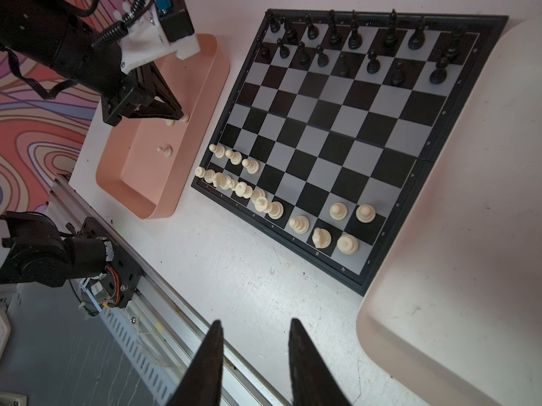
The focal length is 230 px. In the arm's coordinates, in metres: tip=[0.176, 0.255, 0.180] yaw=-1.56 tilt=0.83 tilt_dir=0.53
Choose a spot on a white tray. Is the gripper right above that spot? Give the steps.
White tray: pixel (503, 210)
Going straight down, the gripper lands at: (327, 286)
Gap right in the image ~ 0.143 m
Gap up in the image ~ 0.060 m
Image right, in the arm's axes = (cos(yaw), sin(yaw)) = (cos(-1.56), sin(-1.56)) = (0.011, -1.000)
Image up, in the arm's axes = (-sin(yaw), cos(yaw)) = (1.000, 0.011)
Move = gap right * image right + gap up * image up = 0.143 * (0.011, -1.000) + 0.060 * (1.000, 0.011) = (0.062, -0.142) m
Target = tip + move = (0.176, 0.255) + (0.062, -0.142) = (0.238, 0.113) m
Distance to move = sqrt(0.062**2 + (-0.142)**2) = 0.155 m
Lined up (within 0.02 m)? 0.155 >= 0.02, so no
